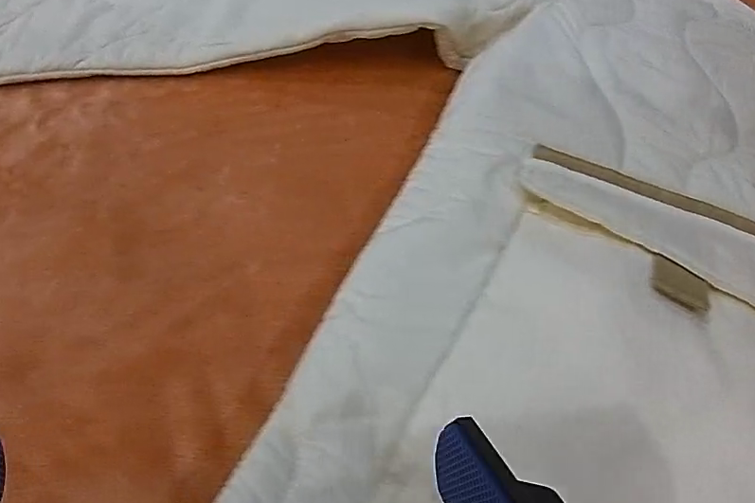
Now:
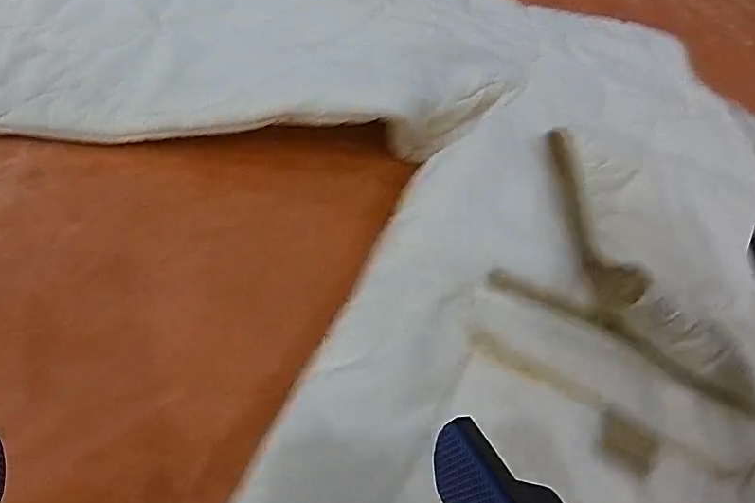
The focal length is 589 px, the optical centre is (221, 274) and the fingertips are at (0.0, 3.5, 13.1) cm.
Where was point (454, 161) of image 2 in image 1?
[495, 60]
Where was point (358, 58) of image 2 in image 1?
out of view
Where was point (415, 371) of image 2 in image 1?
[472, 227]
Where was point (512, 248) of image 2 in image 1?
[555, 126]
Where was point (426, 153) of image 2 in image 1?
[470, 58]
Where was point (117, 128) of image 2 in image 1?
[186, 60]
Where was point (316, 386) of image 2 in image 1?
[382, 241]
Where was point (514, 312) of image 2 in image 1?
[561, 176]
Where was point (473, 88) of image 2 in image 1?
[506, 0]
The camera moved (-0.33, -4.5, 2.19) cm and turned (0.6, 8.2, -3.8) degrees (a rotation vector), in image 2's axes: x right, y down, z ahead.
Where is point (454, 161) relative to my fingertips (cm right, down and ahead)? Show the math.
Same point in image 1: (495, 60)
Lens distortion: too large to triangulate
Estimated depth ≈ 25.8 cm
Right of the camera ≈ 10.9 cm
Down from the camera ≈ -5.3 cm
Offset = (right, down, depth) - fingertips = (10.9, -5.3, 25.8) - (0.0, 3.5, 13.1) = (10.9, -8.8, 12.7) cm
Between the fingers? no
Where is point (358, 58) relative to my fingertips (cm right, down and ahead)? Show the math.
Same point in image 1: out of view, so can't triangulate
Estimated depth ≈ 28.8 cm
Right of the camera ≈ 7.2 cm
Down from the camera ≈ -11.4 cm
Offset = (right, down, depth) - fingertips = (7.2, -11.4, 28.8) - (0.0, 3.5, 13.1) = (7.2, -14.9, 15.7) cm
Between the fingers? no
